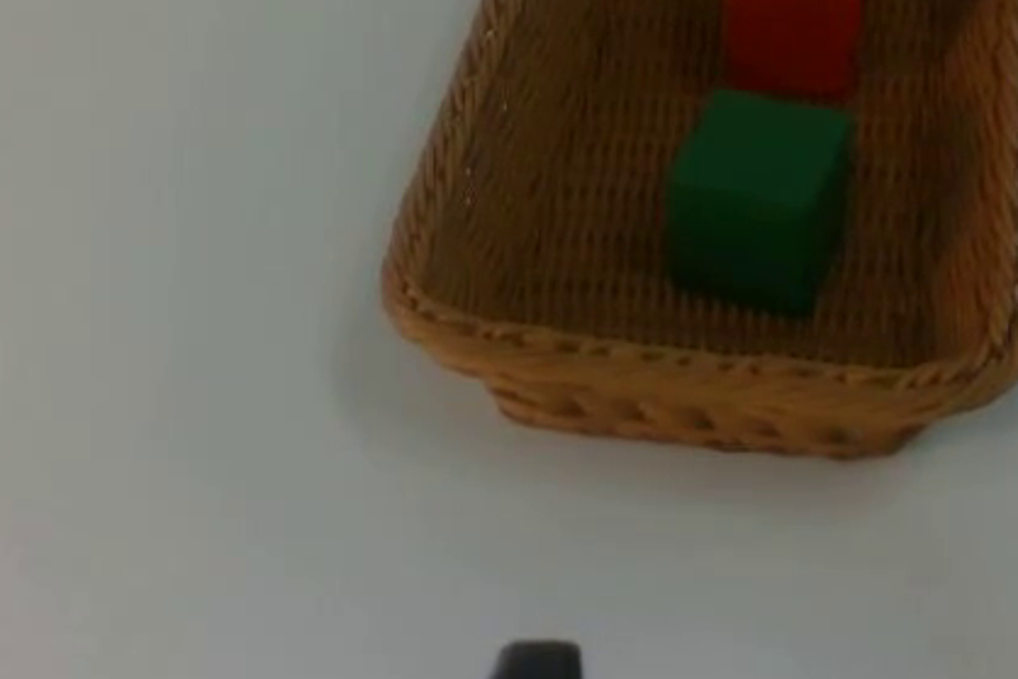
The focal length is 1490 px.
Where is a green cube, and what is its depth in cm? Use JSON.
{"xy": [756, 183], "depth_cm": 46.6}
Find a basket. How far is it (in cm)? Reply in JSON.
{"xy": [524, 261], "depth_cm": 51.8}
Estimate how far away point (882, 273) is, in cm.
51.0
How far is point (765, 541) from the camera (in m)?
0.457
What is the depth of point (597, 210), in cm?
53.6
